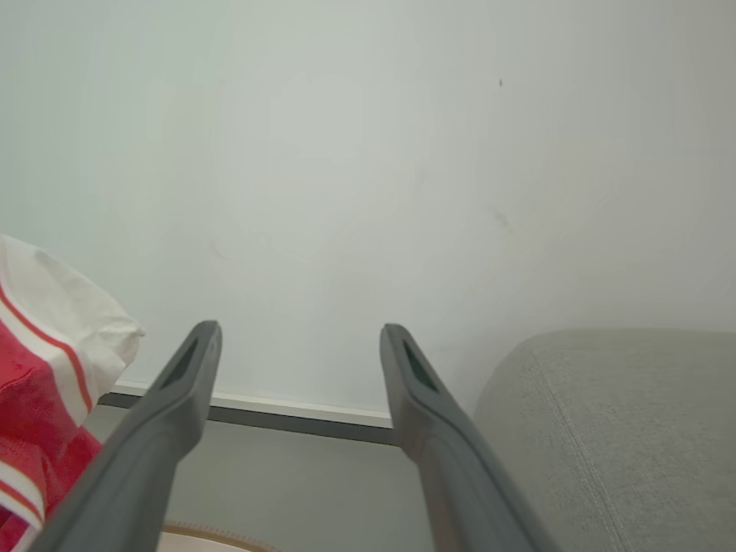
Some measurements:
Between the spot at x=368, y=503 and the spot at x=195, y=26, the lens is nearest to the spot at x=195, y=26.
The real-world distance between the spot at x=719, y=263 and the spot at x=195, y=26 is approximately 76 cm.
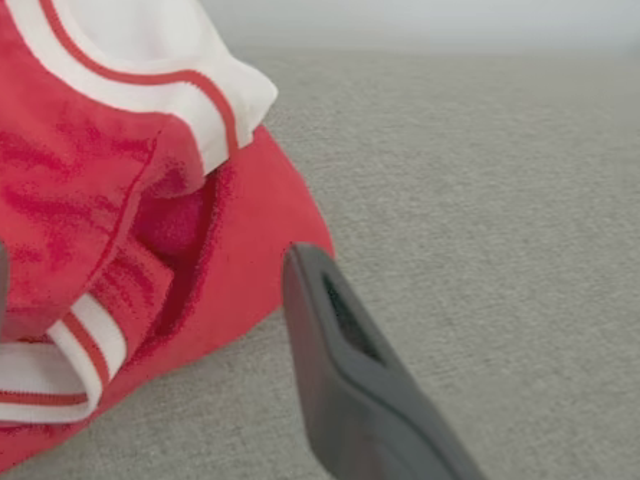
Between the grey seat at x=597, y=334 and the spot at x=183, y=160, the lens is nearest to the spot at x=183, y=160.
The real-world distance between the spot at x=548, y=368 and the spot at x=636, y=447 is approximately 3 cm.
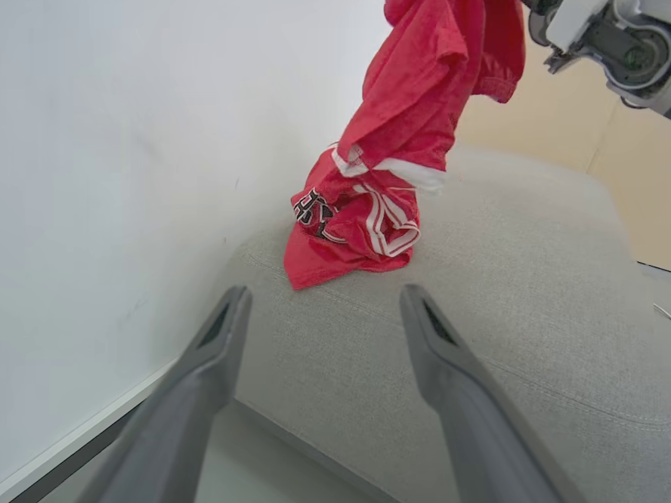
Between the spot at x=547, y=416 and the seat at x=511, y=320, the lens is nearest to the spot at x=547, y=416.
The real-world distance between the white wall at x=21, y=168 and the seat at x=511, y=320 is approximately 51 cm.
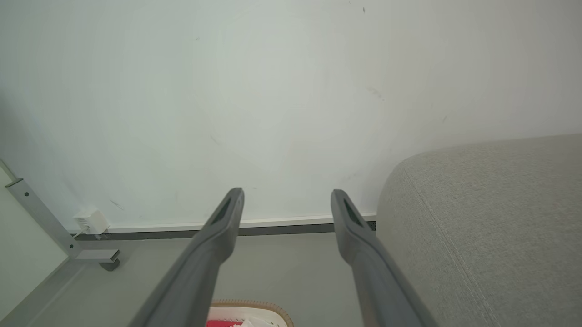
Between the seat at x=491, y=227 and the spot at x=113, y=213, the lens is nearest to the seat at x=491, y=227.
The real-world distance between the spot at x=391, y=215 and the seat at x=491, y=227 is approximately 16 cm.
